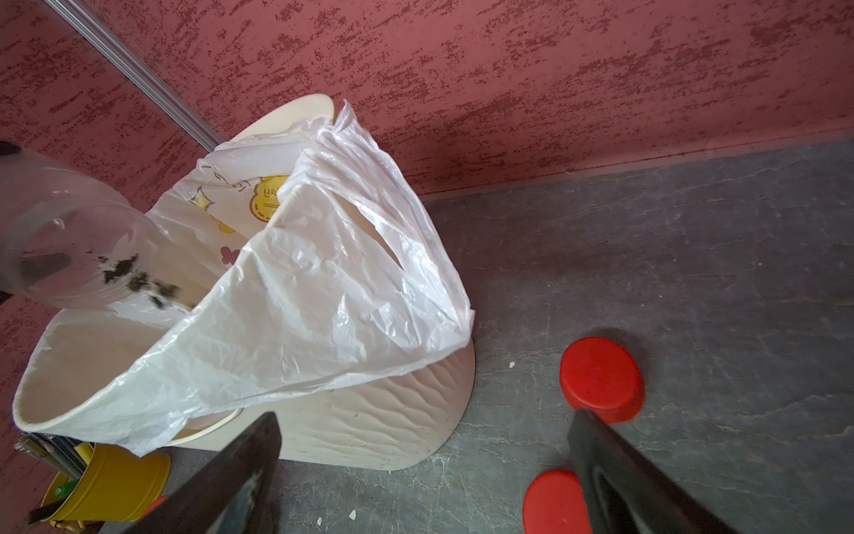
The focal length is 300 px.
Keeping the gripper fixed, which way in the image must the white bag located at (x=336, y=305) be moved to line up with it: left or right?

Right.

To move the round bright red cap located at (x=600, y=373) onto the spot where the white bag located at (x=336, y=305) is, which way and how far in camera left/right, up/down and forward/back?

Left 208 millimetres / up 75 millimetres / back 119 millimetres.

